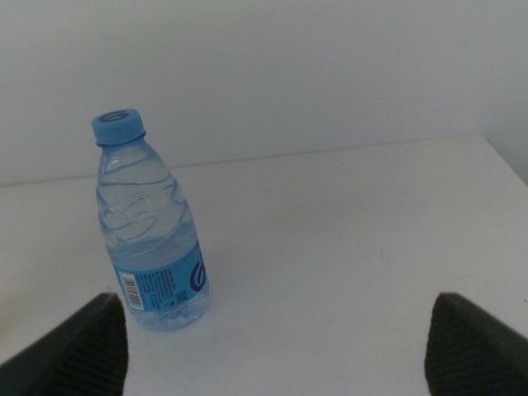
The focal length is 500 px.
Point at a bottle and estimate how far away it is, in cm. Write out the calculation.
Location: (146, 223)
Edges: (115, 112), (176, 328)
Size in pixels = sqrt((176 - 115)^2 + (328 - 112)^2) = 224 px
Real size: about 16.6 cm
Depth = focal length * real size / size in pixels = 500 * 16.6 / 224 = 37.1 cm
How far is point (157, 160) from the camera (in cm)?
34.4
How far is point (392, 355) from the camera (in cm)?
33.6
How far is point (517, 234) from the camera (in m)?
0.44
